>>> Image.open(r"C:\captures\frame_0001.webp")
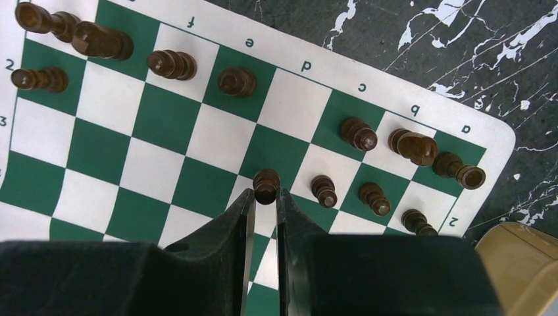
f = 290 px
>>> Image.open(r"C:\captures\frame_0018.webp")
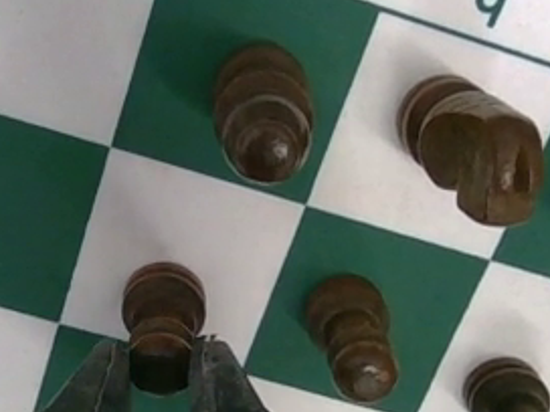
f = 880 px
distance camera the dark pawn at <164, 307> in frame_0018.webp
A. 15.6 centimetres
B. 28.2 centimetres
A
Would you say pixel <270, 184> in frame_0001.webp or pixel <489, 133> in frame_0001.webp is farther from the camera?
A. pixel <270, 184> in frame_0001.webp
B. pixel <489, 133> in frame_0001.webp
B
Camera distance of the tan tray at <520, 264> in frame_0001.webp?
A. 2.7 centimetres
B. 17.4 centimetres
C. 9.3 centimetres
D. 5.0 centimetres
B
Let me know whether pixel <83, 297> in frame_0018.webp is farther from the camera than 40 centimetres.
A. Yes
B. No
B
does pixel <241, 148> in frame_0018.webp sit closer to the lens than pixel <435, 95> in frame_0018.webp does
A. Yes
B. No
A
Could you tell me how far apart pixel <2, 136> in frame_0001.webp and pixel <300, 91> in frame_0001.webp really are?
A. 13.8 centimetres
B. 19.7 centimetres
B
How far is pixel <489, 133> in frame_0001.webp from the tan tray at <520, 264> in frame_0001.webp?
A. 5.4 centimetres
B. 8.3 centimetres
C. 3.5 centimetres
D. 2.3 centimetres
B
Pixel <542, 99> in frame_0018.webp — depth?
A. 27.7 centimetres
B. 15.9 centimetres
B
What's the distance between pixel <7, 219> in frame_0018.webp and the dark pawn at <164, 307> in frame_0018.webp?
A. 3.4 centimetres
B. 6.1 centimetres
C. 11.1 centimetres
A
